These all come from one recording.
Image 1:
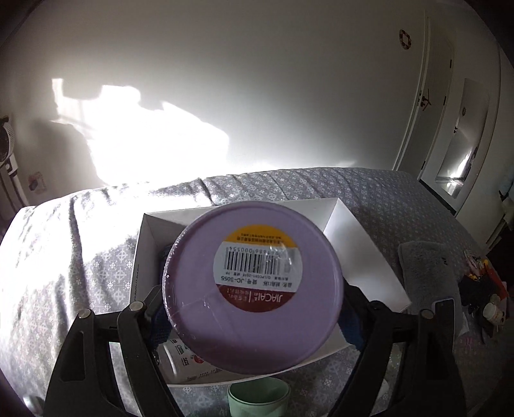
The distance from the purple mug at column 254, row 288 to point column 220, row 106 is 36.1 inches.
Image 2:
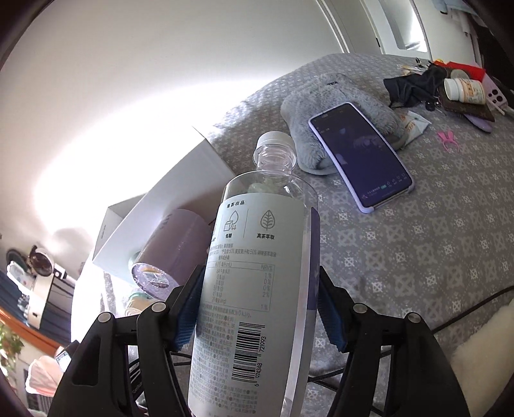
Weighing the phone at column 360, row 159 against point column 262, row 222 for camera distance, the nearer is point column 262, row 222.
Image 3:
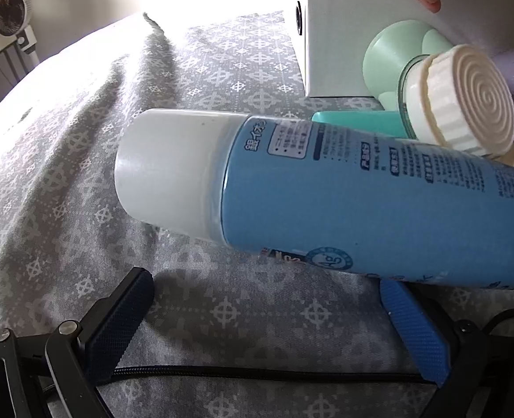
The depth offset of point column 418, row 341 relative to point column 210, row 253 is -1.5 inches.
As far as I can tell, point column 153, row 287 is 3.8 inches from the camera.
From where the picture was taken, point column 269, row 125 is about 3.1 inches away.
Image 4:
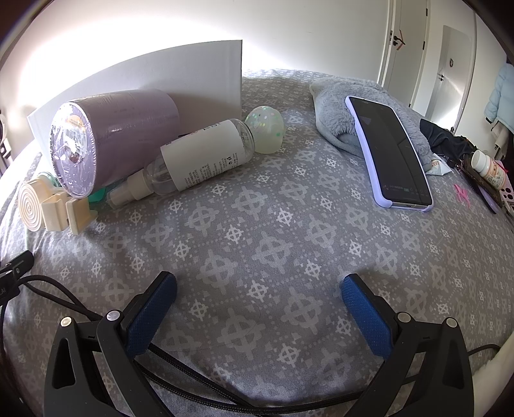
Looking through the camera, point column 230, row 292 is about 4.3 inches away.
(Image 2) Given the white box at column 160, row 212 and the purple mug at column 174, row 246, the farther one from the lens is the white box.
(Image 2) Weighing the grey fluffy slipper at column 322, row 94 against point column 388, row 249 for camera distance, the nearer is point column 388, row 249.
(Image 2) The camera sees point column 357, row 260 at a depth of 7.0 inches.
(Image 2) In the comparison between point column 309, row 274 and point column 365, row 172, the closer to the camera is point column 309, row 274.
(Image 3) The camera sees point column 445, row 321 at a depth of 2.4 inches.
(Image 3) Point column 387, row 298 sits 3.3 inches from the camera.
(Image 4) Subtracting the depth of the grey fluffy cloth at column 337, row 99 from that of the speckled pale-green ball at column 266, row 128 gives -2.1 inches.
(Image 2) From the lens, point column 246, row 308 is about 3.0 inches away.
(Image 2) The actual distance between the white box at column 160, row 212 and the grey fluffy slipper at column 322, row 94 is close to 13.2 inches.
